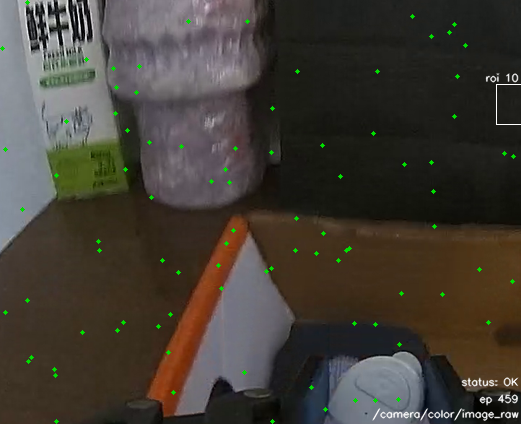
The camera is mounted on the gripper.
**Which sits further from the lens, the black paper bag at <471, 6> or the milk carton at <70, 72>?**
Probably the milk carton.

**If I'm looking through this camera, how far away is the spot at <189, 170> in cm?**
Looks like 41.4 cm.

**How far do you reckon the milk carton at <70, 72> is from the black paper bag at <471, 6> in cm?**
My estimate is 30.9 cm.

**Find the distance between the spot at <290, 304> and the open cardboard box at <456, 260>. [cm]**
It comes to 9.1 cm.

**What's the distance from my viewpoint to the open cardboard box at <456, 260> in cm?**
Around 25.0 cm.

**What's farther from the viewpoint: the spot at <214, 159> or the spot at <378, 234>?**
The spot at <214, 159> is the farther one.

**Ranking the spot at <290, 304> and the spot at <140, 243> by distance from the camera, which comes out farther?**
the spot at <140, 243>

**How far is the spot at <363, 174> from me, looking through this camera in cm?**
The spot at <363, 174> sits about 37.4 cm away.

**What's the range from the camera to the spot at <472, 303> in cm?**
26.1 cm from the camera.

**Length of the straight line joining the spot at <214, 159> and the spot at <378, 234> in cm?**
Somewhere around 19.0 cm.

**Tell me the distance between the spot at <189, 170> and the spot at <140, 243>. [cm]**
approx 6.8 cm

